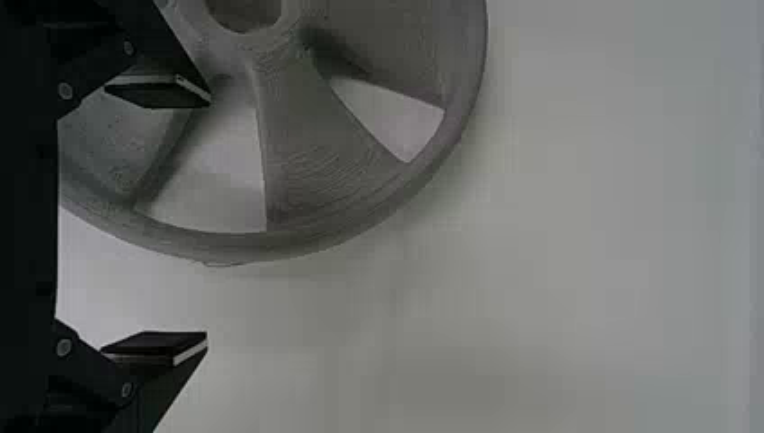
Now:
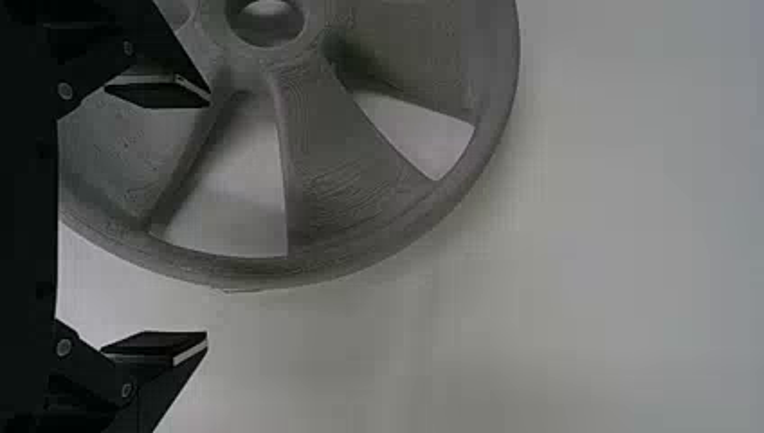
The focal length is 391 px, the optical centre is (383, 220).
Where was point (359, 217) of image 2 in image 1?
[334, 196]
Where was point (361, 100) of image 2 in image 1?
[336, 85]
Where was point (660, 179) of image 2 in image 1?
[617, 162]
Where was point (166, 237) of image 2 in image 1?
[151, 213]
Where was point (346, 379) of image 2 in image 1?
[323, 346]
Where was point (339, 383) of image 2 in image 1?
[316, 349]
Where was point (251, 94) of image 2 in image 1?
[230, 80]
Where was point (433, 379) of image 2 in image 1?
[402, 345]
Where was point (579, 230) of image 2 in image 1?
[540, 209]
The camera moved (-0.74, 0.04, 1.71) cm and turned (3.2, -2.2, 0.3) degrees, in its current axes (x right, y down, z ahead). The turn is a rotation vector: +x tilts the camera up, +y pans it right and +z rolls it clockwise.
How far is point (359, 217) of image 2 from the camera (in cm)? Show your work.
Same point in image 1: (334, 196)
Lens distortion: small
Corrected for the turn = (334, 196) rotated by (-3.2, 2.2, -0.3) degrees = (349, 218)
Parallax in x = 349 - 359 = -10 px
Pixels from centre = 349 - 383 = -34 px
Depth = (focal length · move right - pixels from centre · move ahead) / parallax = (391 · (-0.74) - (-34) · 1.71) / (-10) = (-289.34 - (-58.14)) / (-10) = -231.2 / (-10) = 23.1 cm
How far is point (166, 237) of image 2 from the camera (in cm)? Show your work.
Same point in image 1: (151, 213)
Lens distortion: small
Corrected for the turn = (151, 213) rotated by (-3.2, 2.2, -0.3) degrees = (171, 236)
Parallax in x = 171 - 166 = 5 px, too small to triangulate
Depth ≈ 23.0 cm
